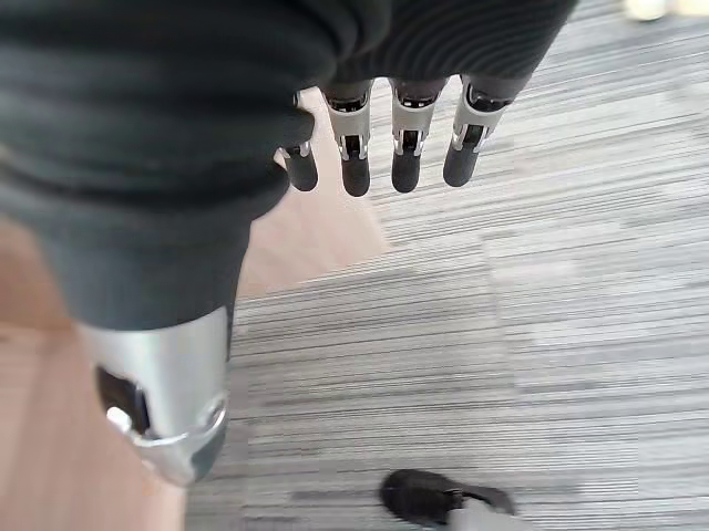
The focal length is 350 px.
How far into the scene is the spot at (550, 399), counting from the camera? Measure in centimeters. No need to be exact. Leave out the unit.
49
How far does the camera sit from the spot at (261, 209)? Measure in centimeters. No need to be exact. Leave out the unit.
6
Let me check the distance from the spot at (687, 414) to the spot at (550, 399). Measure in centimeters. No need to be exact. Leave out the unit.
16
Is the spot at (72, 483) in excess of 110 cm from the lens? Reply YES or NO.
NO.
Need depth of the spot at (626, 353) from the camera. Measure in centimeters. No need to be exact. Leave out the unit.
49
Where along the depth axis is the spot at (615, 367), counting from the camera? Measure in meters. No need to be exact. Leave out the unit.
0.49
